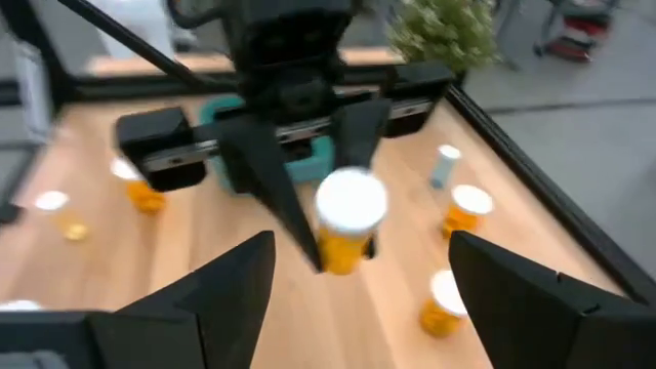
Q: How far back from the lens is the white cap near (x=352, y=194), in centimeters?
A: Approximately 12.6 centimeters.
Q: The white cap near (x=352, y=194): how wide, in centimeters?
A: Approximately 2.7 centimeters.
